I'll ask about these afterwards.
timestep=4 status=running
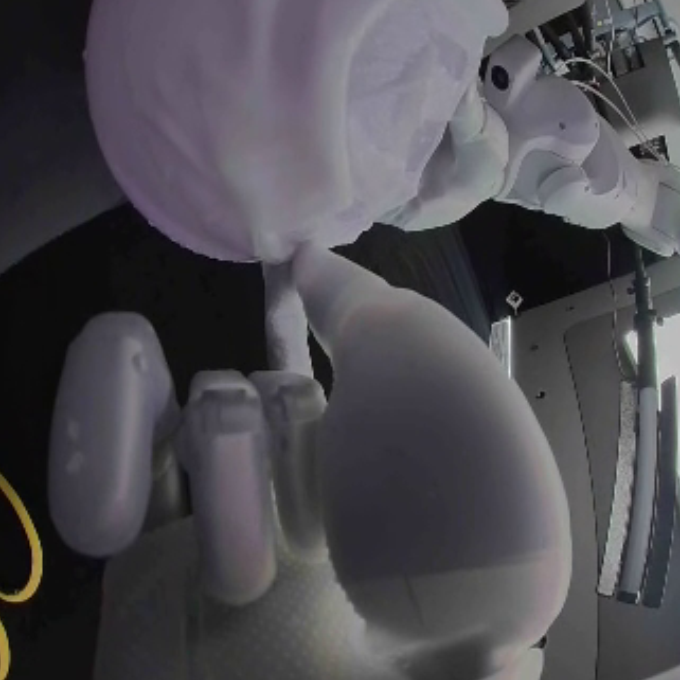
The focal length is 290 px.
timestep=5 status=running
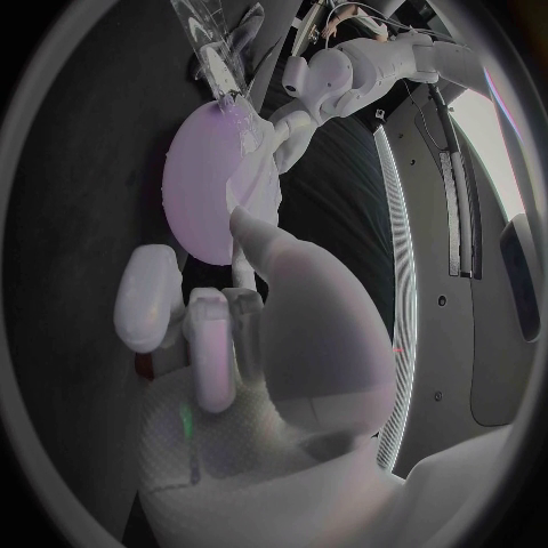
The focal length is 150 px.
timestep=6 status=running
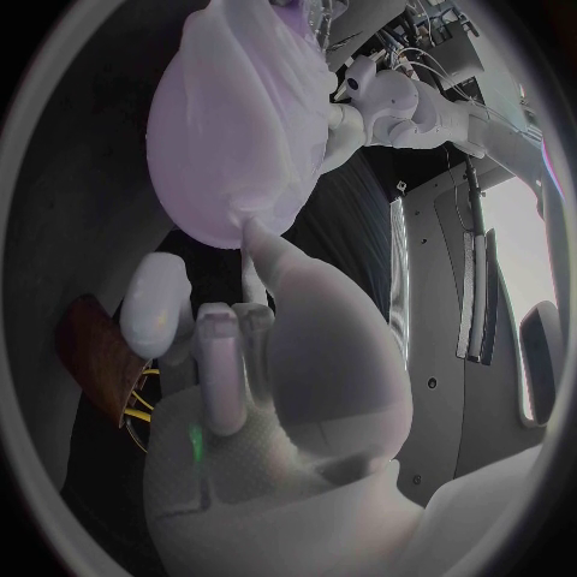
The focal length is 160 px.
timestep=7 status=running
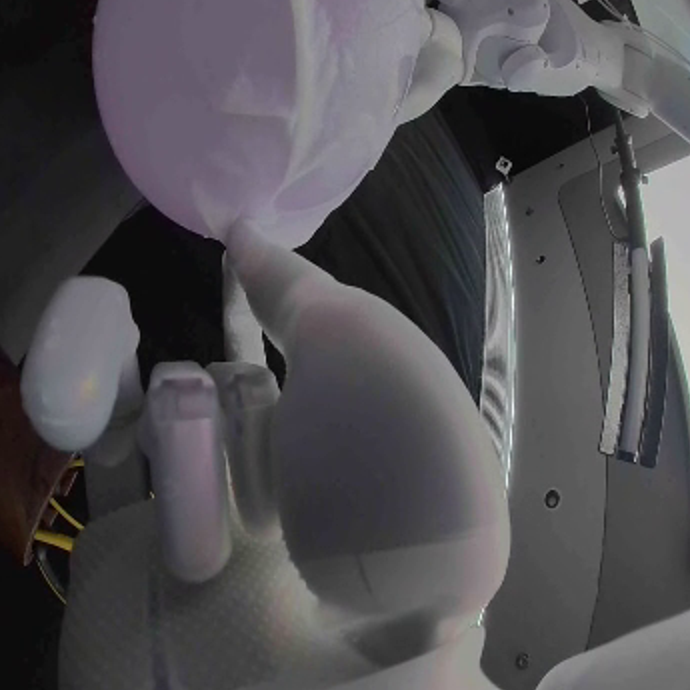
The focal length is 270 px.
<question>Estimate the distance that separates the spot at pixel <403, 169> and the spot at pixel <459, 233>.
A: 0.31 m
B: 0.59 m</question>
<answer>B</answer>
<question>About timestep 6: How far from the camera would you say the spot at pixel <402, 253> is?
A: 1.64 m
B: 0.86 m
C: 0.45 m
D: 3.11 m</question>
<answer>A</answer>
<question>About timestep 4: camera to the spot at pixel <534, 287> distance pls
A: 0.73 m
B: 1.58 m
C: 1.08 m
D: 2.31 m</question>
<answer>D</answer>
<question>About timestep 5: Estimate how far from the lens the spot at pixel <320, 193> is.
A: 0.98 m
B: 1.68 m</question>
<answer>A</answer>
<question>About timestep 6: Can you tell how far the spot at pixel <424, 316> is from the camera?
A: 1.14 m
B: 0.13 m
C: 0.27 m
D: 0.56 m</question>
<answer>A</answer>
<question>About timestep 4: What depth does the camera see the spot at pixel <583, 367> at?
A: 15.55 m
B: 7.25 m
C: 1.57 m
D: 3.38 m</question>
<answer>C</answer>
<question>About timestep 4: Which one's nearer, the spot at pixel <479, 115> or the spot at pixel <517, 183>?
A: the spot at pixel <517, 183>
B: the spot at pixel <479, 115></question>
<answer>B</answer>
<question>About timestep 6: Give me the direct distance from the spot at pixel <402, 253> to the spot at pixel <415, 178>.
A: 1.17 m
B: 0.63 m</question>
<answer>A</answer>
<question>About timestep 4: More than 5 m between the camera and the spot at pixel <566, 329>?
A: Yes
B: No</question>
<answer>B</answer>
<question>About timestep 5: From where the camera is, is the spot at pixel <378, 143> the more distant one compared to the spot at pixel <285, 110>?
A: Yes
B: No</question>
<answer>A</answer>
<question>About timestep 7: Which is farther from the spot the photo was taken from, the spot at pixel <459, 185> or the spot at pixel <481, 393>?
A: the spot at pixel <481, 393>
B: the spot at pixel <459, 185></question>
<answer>B</answer>
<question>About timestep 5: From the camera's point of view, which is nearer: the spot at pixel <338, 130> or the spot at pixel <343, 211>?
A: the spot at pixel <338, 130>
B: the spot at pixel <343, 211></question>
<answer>B</answer>
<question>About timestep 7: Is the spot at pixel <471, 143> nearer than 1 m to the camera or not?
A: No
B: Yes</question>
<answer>A</answer>
